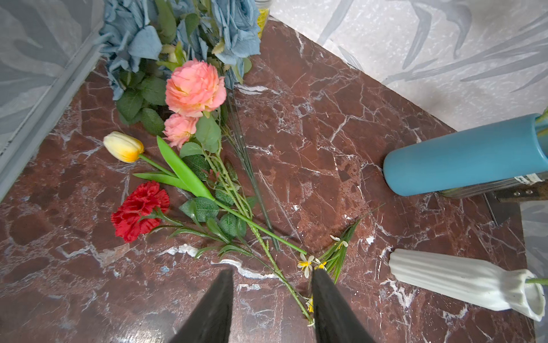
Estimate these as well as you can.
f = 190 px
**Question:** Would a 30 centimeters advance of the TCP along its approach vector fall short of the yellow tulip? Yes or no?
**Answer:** No.

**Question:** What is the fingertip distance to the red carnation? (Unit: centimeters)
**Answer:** About 20.6 centimeters.

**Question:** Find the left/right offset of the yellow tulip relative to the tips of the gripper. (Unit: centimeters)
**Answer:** 20.0 centimeters left.

